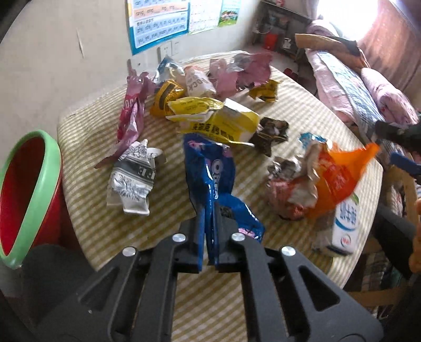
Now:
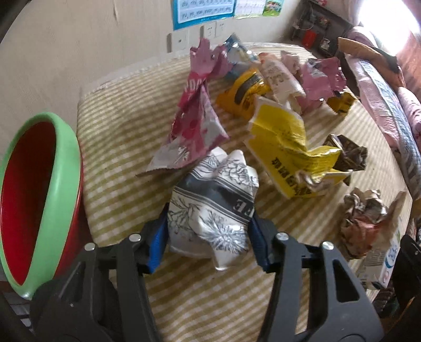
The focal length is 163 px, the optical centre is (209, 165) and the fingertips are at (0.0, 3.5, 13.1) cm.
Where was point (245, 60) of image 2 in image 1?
[173, 76]
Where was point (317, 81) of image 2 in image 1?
[228, 76]
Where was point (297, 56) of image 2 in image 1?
[222, 61]
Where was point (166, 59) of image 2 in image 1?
[119, 85]
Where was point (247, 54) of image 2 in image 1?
[177, 70]
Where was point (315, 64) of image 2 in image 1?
[237, 63]
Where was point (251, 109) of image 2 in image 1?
[168, 111]
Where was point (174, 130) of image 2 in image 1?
[119, 136]
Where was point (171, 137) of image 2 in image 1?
[117, 141]
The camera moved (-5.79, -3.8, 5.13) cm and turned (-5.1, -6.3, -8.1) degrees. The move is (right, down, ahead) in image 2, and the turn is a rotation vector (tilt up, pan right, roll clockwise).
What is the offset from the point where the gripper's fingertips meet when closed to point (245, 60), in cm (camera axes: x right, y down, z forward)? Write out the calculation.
In image 1: (173, 76)
Lens distortion: too large to triangulate
Depth by eye ≈ 16.9 cm
Right of the camera ≈ 4.6 cm
Down from the camera ≈ -13.2 cm
From the fingertips = (right, down, depth) - fingertips = (4.6, -13.2, 16.9) - (0.0, 3.5, 13.1) = (4.6, -16.7, 3.8) cm
Between the fingers? no
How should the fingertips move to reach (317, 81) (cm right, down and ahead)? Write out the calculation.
In image 1: (228, 76)
Lens distortion: too large to triangulate
Depth by eye ≈ 15.1 cm
Right of the camera ≈ 13.8 cm
Down from the camera ≈ -10.8 cm
From the fingertips = (right, down, depth) - fingertips = (13.8, -10.8, 15.1) - (0.0, 3.5, 13.1) = (13.8, -14.3, 2.0) cm
Between the fingers? no
